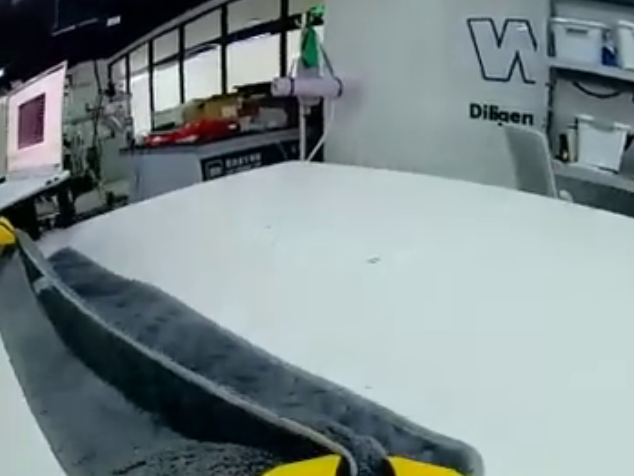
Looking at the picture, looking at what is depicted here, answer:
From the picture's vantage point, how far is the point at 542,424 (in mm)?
215

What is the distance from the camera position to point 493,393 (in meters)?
0.25

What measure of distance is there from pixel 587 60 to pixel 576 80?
0.50 m

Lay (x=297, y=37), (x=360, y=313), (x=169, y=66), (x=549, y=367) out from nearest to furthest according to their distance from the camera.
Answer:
1. (x=549, y=367)
2. (x=360, y=313)
3. (x=297, y=37)
4. (x=169, y=66)

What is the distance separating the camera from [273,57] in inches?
153.18

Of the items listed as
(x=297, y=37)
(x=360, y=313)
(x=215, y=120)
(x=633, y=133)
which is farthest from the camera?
(x=297, y=37)

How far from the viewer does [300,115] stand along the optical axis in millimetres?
2620

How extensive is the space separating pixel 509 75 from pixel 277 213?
220.1 centimetres

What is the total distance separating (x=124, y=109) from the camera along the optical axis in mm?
4082

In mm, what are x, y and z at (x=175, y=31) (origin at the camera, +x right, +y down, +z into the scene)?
(-2206, -3121, 4914)

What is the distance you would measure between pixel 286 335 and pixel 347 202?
467 mm

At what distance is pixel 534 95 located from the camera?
2075 millimetres

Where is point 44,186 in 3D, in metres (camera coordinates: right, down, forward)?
(-0.569, -0.120, 0.645)

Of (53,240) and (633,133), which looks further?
(633,133)

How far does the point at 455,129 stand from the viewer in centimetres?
247.3

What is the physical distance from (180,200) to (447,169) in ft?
6.99

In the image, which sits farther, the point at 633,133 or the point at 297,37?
the point at 297,37

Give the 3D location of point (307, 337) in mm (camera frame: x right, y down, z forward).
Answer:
(-9, 91, 347)

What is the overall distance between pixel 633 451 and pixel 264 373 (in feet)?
0.94

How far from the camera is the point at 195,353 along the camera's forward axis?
1.002 ft

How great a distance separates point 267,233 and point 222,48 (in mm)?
4606

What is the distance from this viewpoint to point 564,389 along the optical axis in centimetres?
24.4

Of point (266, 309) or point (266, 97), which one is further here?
point (266, 97)
